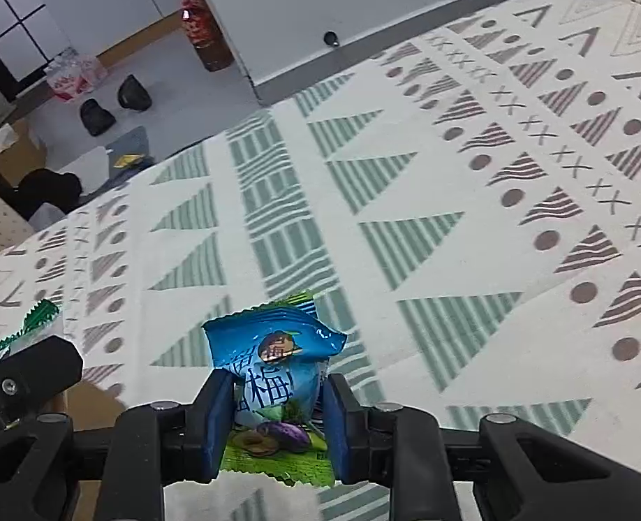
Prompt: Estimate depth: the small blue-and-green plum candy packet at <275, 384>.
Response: 13.5cm.

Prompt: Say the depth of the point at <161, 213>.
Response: 51.4cm.

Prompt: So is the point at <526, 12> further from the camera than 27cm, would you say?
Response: Yes.

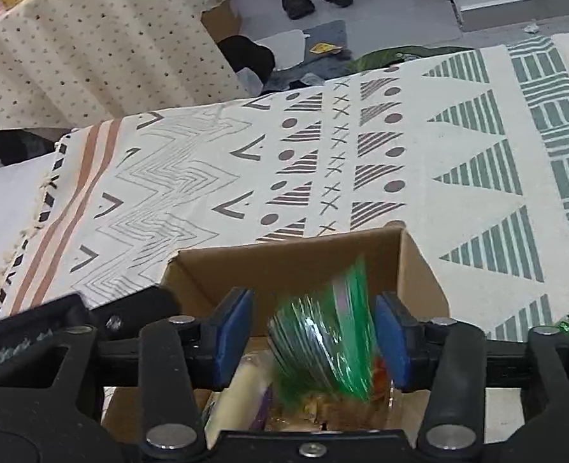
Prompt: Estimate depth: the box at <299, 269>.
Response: 27.4cm.

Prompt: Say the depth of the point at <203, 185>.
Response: 53.0cm.

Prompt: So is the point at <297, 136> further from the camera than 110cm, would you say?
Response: No.

